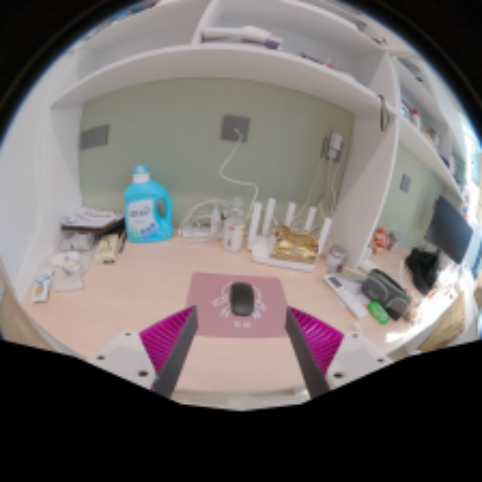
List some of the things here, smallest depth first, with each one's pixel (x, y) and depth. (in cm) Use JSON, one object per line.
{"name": "green box", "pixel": [375, 308], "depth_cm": 44.3}
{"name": "black computer mouse", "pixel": [242, 295], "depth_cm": 45.9}
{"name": "pink mouse pad", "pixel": [207, 291], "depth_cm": 48.1}
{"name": "white keyboard", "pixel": [343, 293], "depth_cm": 50.2}
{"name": "blue detergent bottle", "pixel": [145, 224], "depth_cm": 59.0}
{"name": "clear plastic bottle", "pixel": [235, 220], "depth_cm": 59.9}
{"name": "white keyboard", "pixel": [366, 265], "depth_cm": 64.3}
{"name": "white wifi router", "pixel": [261, 246], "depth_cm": 65.3}
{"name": "white power strip", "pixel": [194, 231], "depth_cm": 69.4}

